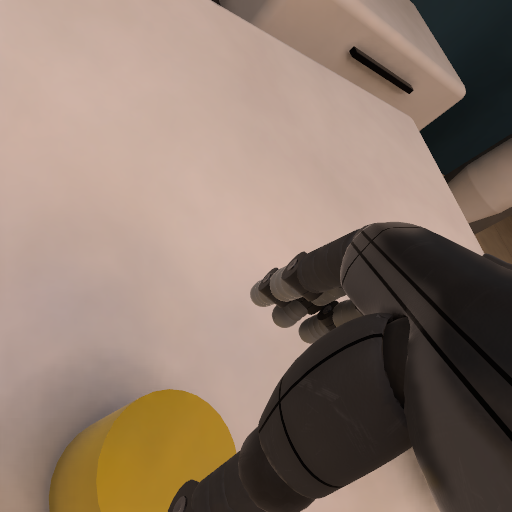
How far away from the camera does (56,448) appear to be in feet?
0.689

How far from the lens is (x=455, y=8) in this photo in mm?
1958

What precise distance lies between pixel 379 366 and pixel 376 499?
0.317m

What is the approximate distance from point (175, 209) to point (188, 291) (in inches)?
2.85

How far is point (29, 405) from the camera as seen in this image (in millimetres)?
211

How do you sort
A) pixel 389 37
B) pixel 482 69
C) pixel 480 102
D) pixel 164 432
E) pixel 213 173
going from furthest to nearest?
pixel 480 102 > pixel 482 69 > pixel 389 37 > pixel 213 173 > pixel 164 432

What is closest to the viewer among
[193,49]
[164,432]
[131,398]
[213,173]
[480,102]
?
[164,432]

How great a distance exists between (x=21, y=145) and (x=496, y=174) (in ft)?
7.264

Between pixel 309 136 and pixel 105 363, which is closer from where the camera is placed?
pixel 105 363

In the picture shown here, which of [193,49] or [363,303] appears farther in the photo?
[193,49]

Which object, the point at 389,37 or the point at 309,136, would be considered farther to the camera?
the point at 389,37

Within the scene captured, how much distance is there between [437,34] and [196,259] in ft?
7.426

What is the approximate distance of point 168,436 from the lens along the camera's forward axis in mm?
186

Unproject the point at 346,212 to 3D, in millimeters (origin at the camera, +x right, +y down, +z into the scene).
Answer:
(112, -54, 522)

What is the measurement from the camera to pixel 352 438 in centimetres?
7.4

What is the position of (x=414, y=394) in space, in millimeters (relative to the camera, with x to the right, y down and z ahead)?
(24, 21, 65)

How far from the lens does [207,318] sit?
30.8cm

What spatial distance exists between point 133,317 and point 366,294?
0.678ft

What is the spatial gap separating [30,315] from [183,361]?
97 mm

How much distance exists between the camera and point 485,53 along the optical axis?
2.290 m

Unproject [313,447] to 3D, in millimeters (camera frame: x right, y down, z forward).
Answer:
(11, 35, 77)

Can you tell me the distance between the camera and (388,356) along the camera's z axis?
7.4cm

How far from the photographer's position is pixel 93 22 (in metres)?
0.386
